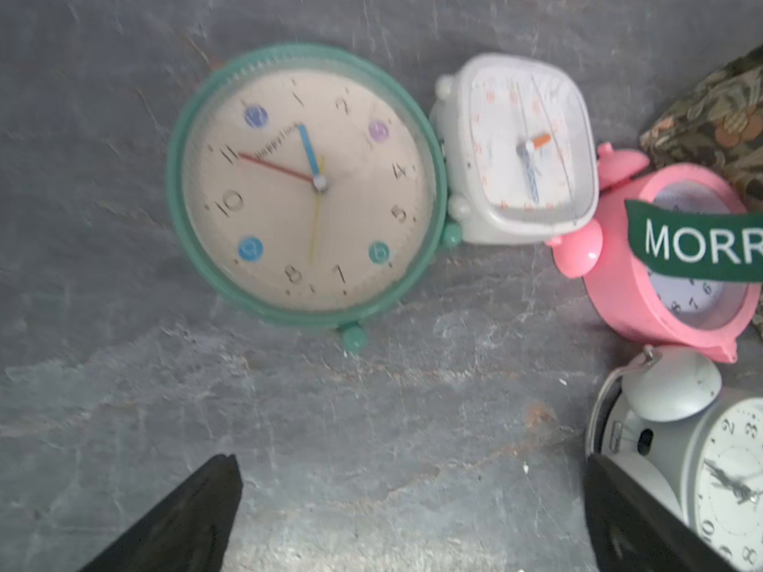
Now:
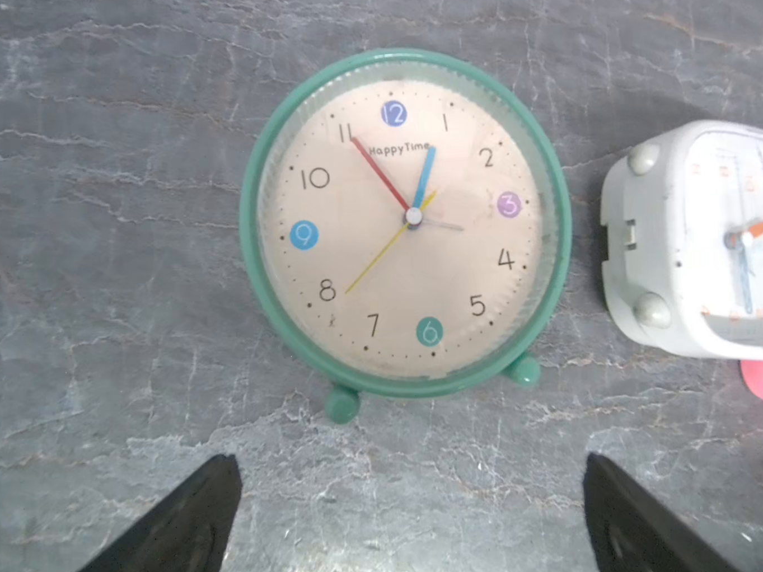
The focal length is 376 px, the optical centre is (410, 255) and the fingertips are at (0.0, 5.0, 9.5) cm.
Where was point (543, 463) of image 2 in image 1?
[399, 345]
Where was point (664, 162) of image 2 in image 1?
[455, 89]
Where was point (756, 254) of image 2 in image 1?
[542, 159]
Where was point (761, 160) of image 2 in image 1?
[534, 85]
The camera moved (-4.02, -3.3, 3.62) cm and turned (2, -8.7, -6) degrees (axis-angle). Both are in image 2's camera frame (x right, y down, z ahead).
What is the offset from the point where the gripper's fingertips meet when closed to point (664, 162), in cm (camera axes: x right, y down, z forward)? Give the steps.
Match in image 1: (455, 89)
Lens distortion: small
With the camera's turn undone = (455, 89) rotated by (-2, 8.7, 6) degrees = (530, 108)
Disparity in x = 530 - 664 = -134 px
Pixels from centre = 530 - 410 = 120 px
Depth = (focal length * move right - pixels from centre * move ahead) / disparity = (376 * (-4.02) - 120 * 3.62) / (-134) = (-1511.52 - 434.4) / (-134) = -1945.92 / (-134) = 14.5 cm
Right of the camera ≈ 9.8 cm
Down from the camera ≈ -3.4 cm
Offset = (right, down, depth) - fingertips = (9.8, -3.4, 14.5) - (0.0, 5.0, 9.5) = (9.8, -8.4, 5.0) cm
Would closing now pinch that exact spot? no
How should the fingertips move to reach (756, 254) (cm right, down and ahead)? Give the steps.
Match in image 1: (542, 159)
Lens distortion: small
With the camera's turn undone = (542, 159) rotated by (-2, 8.7, 6) degrees = (618, 185)
Disparity in x = 618 - 756 = -138 px
Pixels from centre = 618 - 410 = 208 px
Depth = (focal length * move right - pixels from centre * move ahead) / disparity = (376 * (-4.02) - 208 * 3.62) / (-138) = (-1511.52 - 752.96) / (-138) = -2264.48 / (-138) = 16.4 cm
Right of the camera = (x - centre x) * depth / focal length = (756 - 410) * 16.4 / 376 = 15.1 cm
Down from the camera = (y - centre y) * depth / focal length = (254 - 255) * 16.4 / 376 = 0.0 cm
Offset = (right, down, depth) - fingertips = (15.1, 0.0, 16.4) - (0.0, 5.0, 9.5) = (15.1, -5.0, 6.9) cm
Would closing now pinch that exact spot? no
